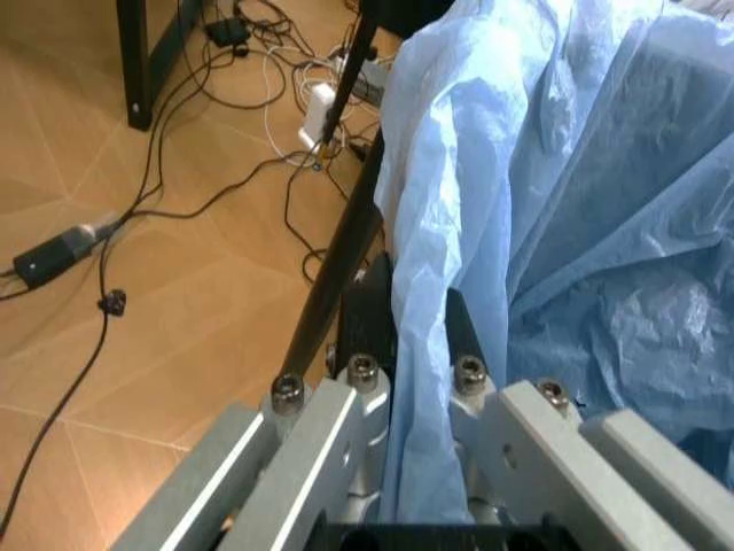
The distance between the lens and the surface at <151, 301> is 862 mm.
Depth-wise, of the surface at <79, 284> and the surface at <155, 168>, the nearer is the surface at <79, 284>.
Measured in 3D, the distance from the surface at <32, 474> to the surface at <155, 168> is 631 mm.
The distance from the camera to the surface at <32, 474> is 645 mm.
